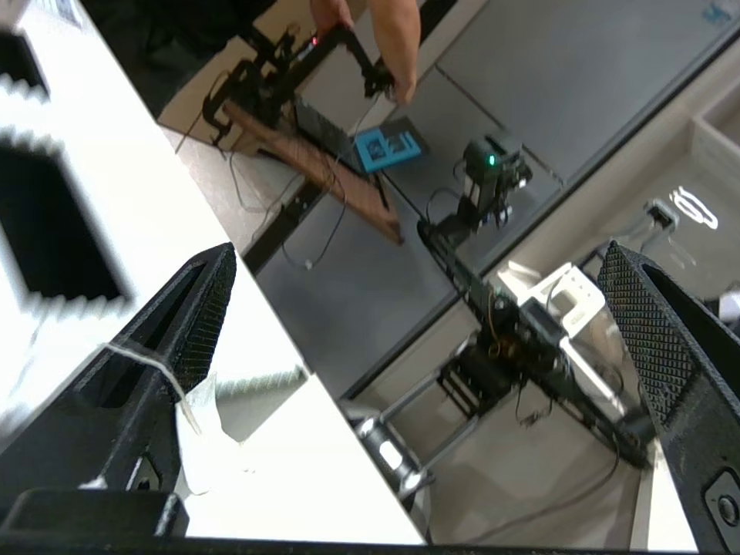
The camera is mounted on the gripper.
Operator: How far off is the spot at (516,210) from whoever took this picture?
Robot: 1.355 m
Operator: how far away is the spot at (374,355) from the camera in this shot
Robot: 1.471 m
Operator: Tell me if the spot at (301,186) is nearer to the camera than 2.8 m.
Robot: Yes
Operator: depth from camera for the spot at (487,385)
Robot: 1.049 m
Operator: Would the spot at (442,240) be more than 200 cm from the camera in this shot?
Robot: No
